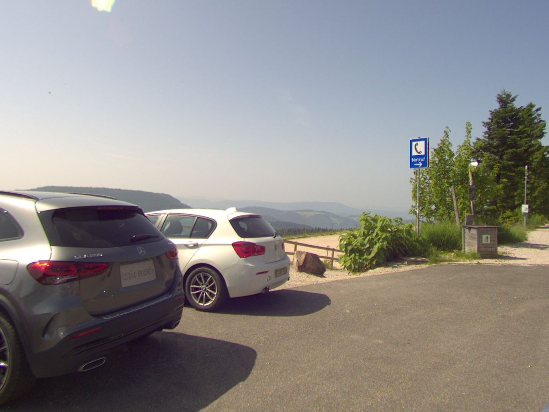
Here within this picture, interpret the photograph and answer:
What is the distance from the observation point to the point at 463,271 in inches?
364

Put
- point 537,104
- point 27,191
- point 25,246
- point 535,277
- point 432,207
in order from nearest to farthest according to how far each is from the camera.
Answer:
point 25,246
point 27,191
point 535,277
point 432,207
point 537,104

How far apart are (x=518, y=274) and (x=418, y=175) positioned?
8.90 m

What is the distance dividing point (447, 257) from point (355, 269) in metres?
2.46

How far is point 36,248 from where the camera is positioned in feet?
9.30

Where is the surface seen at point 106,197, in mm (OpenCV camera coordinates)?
(-1621, -79, 3740)

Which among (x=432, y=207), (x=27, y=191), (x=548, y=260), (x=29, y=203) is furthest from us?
(x=432, y=207)

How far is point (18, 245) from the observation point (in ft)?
9.62

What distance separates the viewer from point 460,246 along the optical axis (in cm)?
1410

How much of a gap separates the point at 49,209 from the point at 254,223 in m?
3.23

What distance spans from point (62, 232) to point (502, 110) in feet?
132

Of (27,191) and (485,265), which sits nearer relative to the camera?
(27,191)

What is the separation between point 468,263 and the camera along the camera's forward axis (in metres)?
10.5

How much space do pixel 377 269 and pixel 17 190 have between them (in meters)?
9.13

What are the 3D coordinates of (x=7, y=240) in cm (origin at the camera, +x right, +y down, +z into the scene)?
(-213, 27, 304)

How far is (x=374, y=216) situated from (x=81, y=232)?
1063cm

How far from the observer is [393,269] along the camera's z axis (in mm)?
10318

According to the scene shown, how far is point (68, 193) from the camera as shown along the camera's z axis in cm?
364

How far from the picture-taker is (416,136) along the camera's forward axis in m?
12.6

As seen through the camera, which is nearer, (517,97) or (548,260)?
(548,260)

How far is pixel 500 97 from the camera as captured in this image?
36.6 metres

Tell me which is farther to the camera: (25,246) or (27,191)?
(27,191)

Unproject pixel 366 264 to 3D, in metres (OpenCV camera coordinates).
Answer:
(2.53, 1.56, 11.33)
